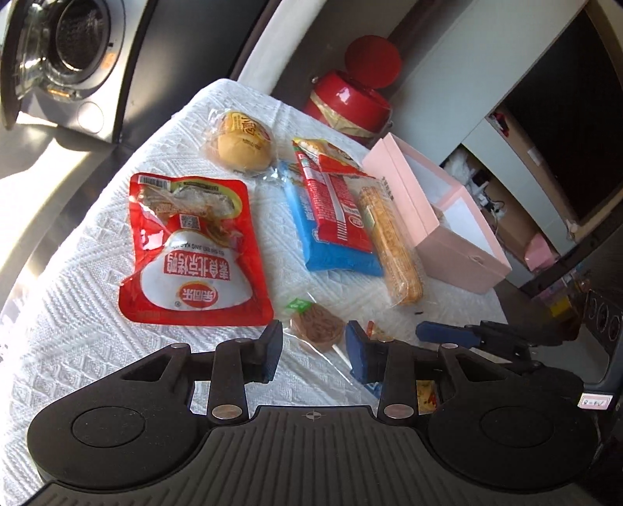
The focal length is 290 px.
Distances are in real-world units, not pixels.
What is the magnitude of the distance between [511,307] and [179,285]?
97.71 inches

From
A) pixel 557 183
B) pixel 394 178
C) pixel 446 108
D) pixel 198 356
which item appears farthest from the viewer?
pixel 557 183

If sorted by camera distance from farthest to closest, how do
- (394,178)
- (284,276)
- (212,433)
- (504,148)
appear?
(504,148), (394,178), (284,276), (212,433)

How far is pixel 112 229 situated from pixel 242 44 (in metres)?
0.703

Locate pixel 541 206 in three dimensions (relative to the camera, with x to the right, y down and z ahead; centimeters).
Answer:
(160.5, -35.2, 156.6)

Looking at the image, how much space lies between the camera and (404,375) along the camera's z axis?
78 mm

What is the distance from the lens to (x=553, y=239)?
179.2cm

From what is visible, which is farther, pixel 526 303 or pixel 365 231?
pixel 526 303

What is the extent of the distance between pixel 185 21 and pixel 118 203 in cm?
74.7

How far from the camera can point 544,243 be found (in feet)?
6.171

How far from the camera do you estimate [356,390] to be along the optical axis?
0.190 meters

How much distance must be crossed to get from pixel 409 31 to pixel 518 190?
1166 millimetres

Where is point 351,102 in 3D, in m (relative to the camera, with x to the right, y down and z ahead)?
(0.106, -0.422, 0.717)

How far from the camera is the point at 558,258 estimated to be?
1939 mm

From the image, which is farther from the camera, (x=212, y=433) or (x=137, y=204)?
(x=137, y=204)

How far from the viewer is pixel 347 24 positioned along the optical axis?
0.793m

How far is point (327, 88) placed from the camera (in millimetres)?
727

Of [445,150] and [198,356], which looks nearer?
[198,356]

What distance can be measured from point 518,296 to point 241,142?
2807 millimetres

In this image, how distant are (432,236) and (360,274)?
0.089 m

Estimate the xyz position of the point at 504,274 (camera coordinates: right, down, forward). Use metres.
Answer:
(0.279, 0.026, 0.357)

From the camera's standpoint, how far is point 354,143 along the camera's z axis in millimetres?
467

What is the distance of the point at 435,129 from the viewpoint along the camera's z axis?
1242 millimetres
